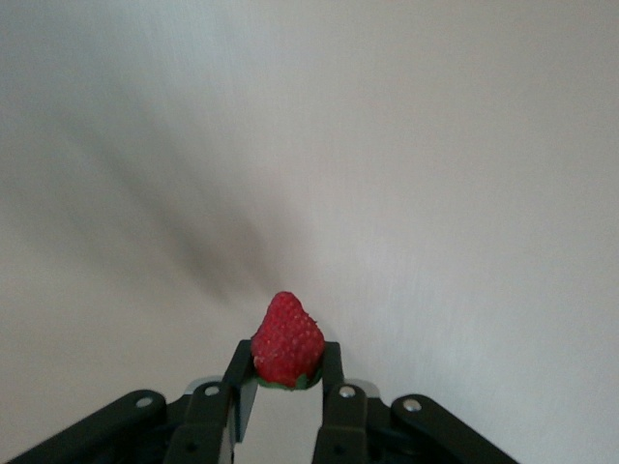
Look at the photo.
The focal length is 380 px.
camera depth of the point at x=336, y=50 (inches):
7.7
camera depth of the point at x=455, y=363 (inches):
9.0
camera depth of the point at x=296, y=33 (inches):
7.6
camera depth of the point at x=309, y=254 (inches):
8.3
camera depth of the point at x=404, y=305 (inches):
8.7
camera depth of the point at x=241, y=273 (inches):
8.2
